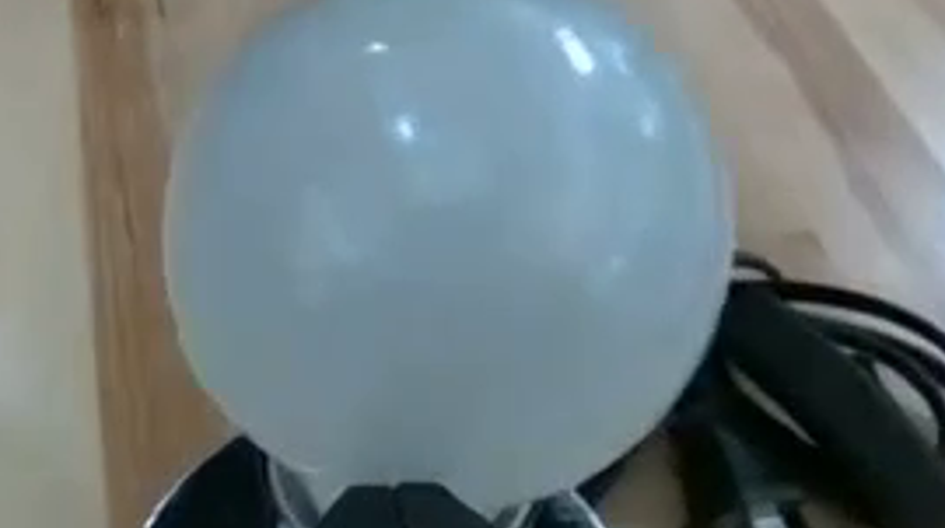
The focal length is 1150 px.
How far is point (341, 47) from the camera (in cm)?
10.8
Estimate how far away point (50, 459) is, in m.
0.25
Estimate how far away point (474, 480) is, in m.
0.11
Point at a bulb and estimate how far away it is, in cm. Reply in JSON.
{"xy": [446, 211], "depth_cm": 10.2}
